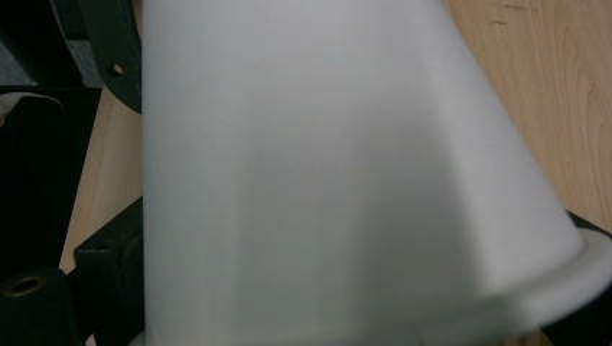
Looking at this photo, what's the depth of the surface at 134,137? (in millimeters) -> It's 191 mm away.
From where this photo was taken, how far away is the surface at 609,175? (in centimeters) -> Roughly 22.2 cm from the viewpoint.
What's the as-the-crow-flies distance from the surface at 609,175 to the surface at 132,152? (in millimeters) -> My estimate is 322 mm.
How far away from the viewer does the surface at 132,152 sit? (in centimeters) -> 18.7 cm.
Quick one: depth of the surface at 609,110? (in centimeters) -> It's roughly 24.3 cm from the lens.
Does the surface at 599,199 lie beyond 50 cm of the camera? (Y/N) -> N.
